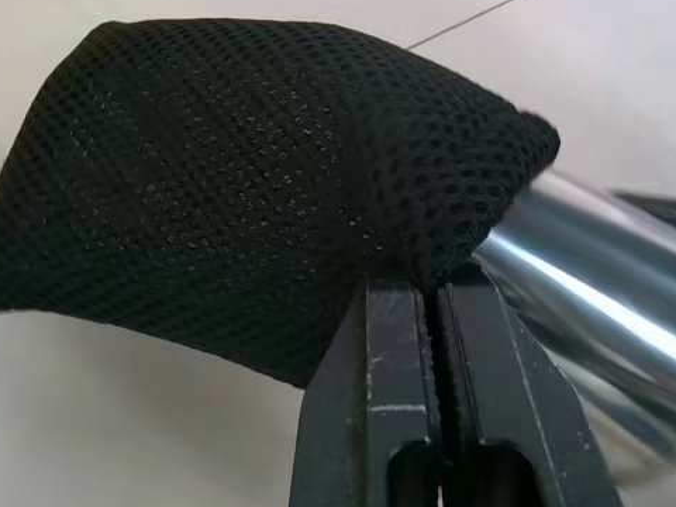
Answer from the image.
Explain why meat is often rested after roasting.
Resting helps the meat hold on to its juices when it is cut.
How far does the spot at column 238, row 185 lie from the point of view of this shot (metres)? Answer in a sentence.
The spot at column 238, row 185 appears at a camera distance of 0.110 m.
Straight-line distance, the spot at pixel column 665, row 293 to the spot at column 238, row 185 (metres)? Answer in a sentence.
Measured point to point, the spot at pixel column 665, row 293 and the spot at column 238, row 185 are 0.086 m apart.
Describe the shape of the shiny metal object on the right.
Long and cylindrical
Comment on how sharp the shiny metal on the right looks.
Somewhat blurry, with a bright reflection
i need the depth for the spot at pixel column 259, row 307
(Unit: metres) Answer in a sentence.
Looking through the camera, the spot at pixel column 259, row 307 is about 0.108 m away.
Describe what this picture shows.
A dark gripper holds a piece of black mesh fabric above a pale surface, with a shiny metal cylinder on the right.
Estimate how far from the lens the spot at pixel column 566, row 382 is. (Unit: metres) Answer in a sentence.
The camera sees the spot at pixel column 566, row 382 at a depth of 0.065 m.
